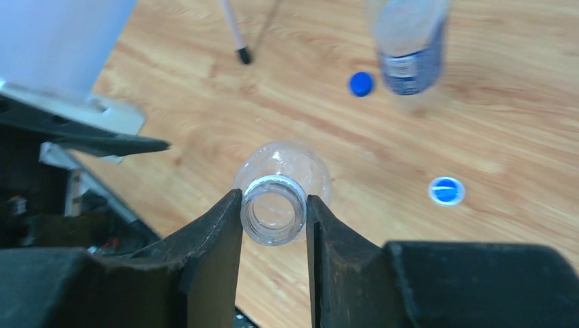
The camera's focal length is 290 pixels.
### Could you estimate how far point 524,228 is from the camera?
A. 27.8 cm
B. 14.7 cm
A.

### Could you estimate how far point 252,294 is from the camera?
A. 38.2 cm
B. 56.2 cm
A.

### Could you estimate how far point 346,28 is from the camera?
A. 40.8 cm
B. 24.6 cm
A.

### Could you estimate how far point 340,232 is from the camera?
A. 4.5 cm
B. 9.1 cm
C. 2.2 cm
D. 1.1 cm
B.

